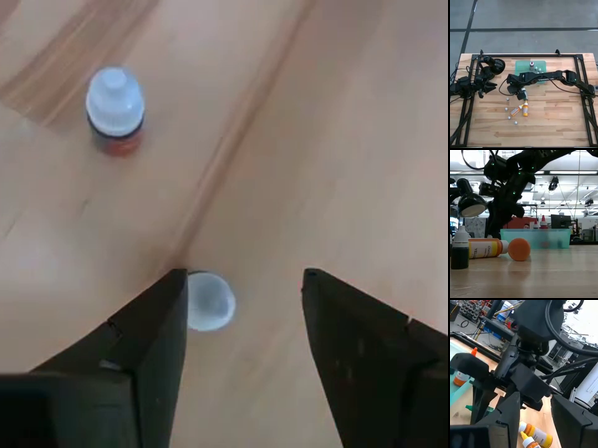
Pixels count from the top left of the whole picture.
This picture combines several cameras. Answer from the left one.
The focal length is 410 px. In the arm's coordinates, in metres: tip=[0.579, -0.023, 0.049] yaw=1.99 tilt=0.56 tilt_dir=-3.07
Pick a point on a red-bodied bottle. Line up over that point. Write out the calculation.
Red-bodied bottle: at (116, 111)
Going straight down, the gripper lands at: (220, 292)
Error right in the picture ≈ -0.039 m
Error up in the picture ≈ 0.052 m
Picture right, in the arm's axes = (cos(yaw), sin(yaw)) = (cos(1.99), sin(1.99)) = (-0.407, 0.913)
Picture up, in the arm's axes = (-sin(yaw), cos(yaw)) = (-0.913, -0.407)
Move = error right · picture right + error up · picture up = -0.039 · (-0.407, 0.913) + 0.052 · (-0.913, -0.407) = (-0.032, -0.057) m
New position = tip + move = (0.579, -0.023) + (-0.032, -0.057) = (0.547, -0.080) m
Length of the move = √((-0.032)² + (-0.057)²) = 0.065 m
Lined up already (within 0.02 m)? 0.065 ≥ 0.02, so no
